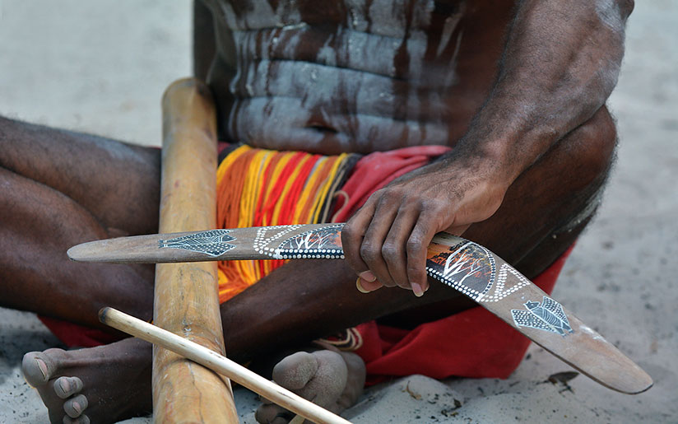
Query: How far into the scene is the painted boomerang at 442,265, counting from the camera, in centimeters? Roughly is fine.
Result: It's about 100 centimeters away.
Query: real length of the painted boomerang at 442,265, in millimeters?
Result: Looks like 490 millimeters.
